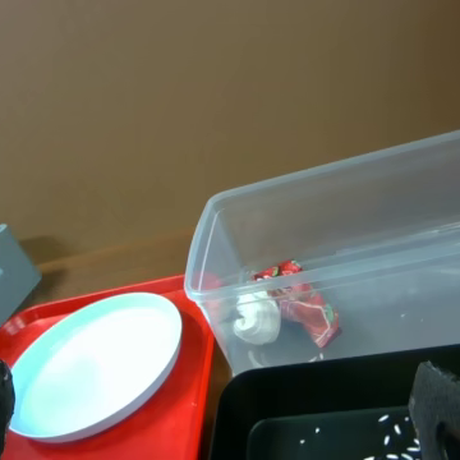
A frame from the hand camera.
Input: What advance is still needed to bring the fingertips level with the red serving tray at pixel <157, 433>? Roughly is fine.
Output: 0.15 m ahead.
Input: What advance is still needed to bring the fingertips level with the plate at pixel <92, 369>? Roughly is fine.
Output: 0.24 m ahead.
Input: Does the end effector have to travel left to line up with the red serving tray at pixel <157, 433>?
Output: Yes
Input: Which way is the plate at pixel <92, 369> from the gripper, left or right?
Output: My answer: left.
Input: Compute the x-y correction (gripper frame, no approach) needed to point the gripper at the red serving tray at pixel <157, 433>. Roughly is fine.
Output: Shift 0.04 m to the left and 0.20 m down.
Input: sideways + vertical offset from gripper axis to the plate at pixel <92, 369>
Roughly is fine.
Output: To line the gripper up with the plate at pixel <92, 369> in its own frame, it should move 0.12 m to the left and 0.23 m down.
